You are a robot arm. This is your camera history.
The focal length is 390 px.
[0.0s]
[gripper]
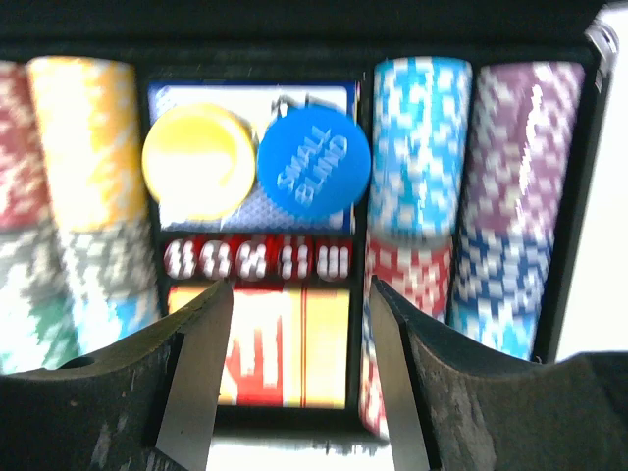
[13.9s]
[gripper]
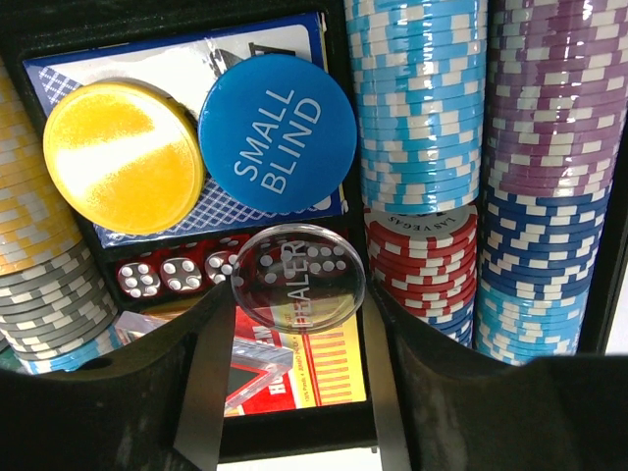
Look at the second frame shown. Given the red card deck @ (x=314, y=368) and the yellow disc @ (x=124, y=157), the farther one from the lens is the red card deck.
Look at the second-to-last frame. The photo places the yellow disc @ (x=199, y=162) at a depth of 17 cm.
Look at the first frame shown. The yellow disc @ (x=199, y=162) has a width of 5 cm.
